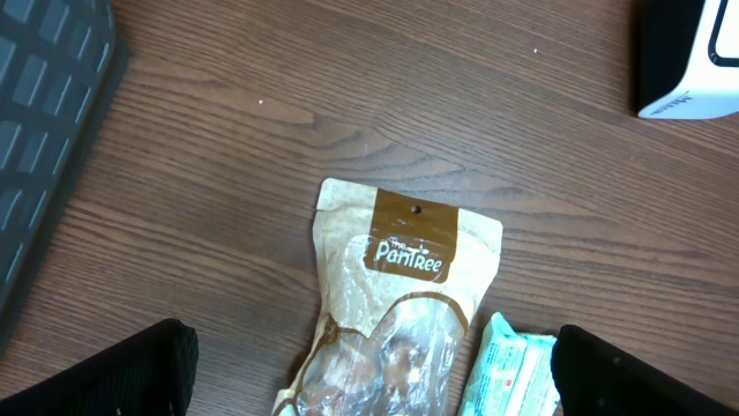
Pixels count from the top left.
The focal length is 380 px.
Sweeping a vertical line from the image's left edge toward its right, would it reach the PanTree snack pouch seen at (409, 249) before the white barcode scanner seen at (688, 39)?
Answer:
Yes.
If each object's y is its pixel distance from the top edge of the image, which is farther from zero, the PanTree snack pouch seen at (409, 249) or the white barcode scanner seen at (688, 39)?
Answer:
The PanTree snack pouch.
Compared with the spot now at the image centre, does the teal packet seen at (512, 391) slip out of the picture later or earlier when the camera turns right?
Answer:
Later.
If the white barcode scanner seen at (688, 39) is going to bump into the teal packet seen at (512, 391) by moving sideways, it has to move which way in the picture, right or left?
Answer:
Left.
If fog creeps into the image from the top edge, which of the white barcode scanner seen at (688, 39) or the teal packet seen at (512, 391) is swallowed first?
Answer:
The white barcode scanner.
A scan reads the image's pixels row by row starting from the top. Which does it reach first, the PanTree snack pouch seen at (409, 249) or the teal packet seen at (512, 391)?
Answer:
The PanTree snack pouch.
